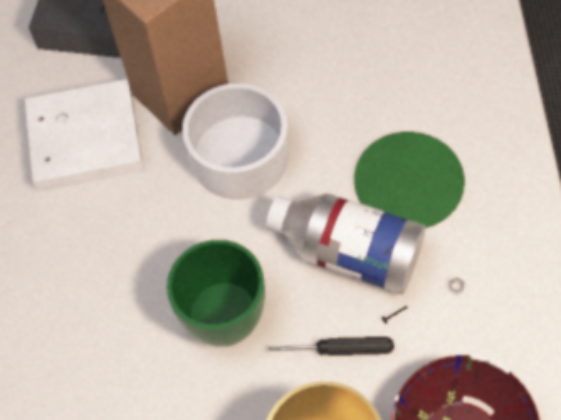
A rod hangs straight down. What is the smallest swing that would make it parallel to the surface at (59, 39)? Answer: 1°
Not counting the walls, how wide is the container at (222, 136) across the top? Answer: 8 cm
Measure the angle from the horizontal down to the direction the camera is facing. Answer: 62°
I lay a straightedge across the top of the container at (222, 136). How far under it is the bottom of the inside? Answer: 5 cm
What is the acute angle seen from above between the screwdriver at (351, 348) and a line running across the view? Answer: 0°
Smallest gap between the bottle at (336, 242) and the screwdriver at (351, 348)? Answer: 4 cm
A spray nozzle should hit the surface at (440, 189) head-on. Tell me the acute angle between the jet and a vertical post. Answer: 0°
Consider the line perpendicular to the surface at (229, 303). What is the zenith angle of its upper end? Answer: 0°
